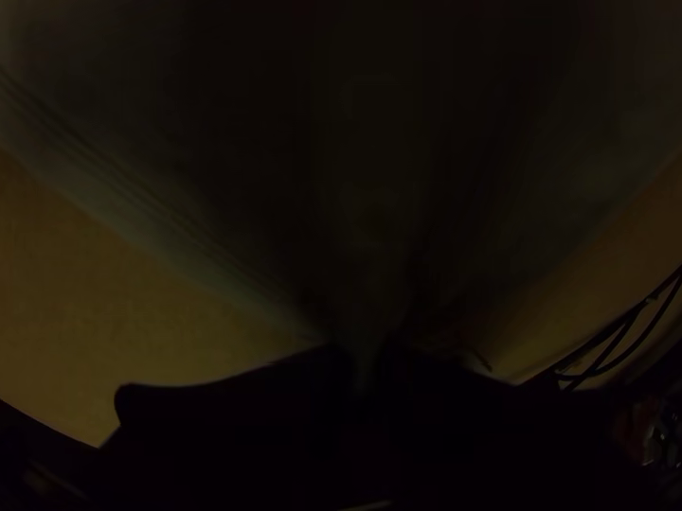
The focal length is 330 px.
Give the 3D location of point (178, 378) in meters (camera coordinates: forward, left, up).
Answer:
(0.116, 0.067, -0.050)

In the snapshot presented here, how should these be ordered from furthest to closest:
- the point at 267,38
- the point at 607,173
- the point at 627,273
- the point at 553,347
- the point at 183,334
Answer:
the point at 553,347, the point at 627,273, the point at 183,334, the point at 607,173, the point at 267,38

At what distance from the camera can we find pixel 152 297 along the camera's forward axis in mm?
86

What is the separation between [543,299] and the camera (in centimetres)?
11.1

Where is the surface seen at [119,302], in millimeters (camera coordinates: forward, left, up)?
(85, 69, -14)

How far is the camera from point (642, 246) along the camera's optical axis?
0.362ft

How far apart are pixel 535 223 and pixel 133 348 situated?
14.2cm

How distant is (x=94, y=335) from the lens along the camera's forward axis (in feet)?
0.307

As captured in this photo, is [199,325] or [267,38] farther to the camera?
[199,325]

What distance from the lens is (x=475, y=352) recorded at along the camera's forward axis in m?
0.127

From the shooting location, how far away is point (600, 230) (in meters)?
0.088

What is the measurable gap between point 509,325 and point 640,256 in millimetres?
91

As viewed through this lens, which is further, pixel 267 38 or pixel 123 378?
pixel 123 378

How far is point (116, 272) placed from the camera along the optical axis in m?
0.077

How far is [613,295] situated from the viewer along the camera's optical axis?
0.440 feet

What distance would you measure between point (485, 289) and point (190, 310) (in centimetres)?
9.3

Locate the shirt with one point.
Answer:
[535, 142]
